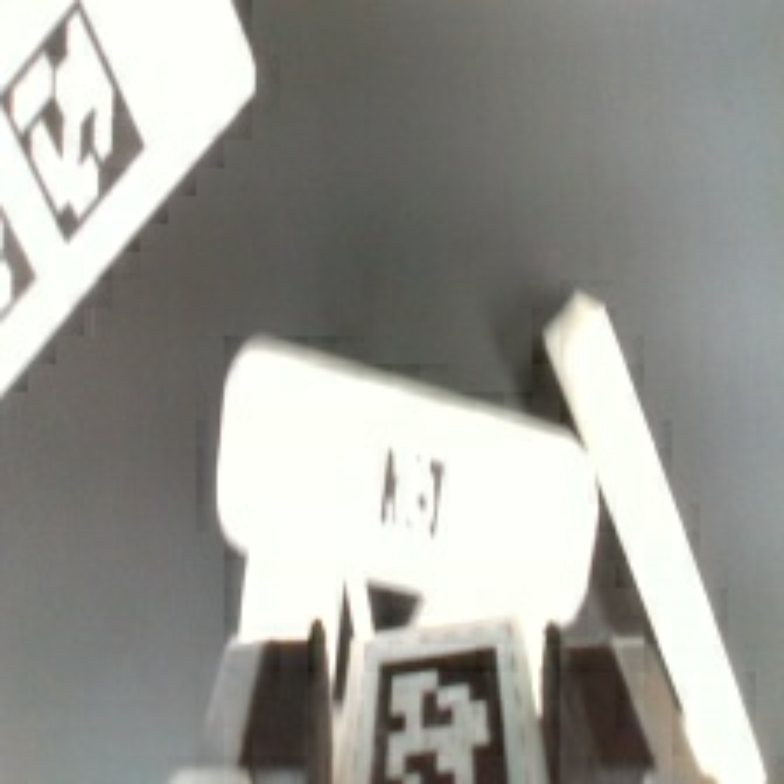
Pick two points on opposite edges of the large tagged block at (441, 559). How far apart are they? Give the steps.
Real size: about 12.1 cm
Endpoints: (219, 494), (578, 599)
Apparent size = sqrt((578 - 219)^2 + (599 - 494)^2) = 374 px
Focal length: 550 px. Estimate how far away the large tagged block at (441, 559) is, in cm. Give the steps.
Depth = focal length * real size / apparent size = 550 * 12.1 / 374 = 17.8 cm
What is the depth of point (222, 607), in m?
0.28
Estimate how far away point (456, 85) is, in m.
0.25
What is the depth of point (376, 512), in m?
0.18
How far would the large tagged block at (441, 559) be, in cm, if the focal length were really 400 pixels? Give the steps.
Depth = focal length * real size / apparent size = 400 * 12.1 / 374 = 12.9 cm
